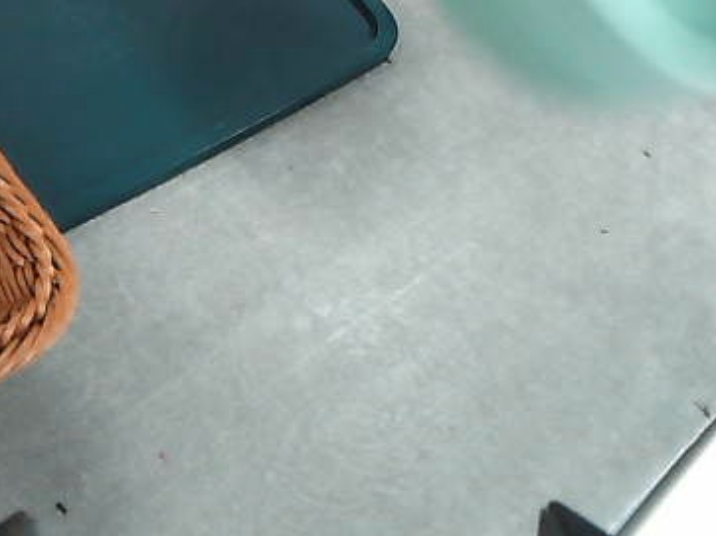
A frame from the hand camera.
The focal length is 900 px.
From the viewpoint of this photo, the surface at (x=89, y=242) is 0.383 m away.
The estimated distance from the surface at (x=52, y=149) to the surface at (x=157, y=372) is 0.113 m.
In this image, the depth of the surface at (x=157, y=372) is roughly 0.365 m.
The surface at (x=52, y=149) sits 0.394 m from the camera.
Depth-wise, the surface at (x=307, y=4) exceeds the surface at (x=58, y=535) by 0.181 m.
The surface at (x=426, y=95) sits 0.506 m from the camera.
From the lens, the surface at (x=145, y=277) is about 0.385 m away.
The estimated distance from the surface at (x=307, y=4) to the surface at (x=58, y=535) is 0.313 m.
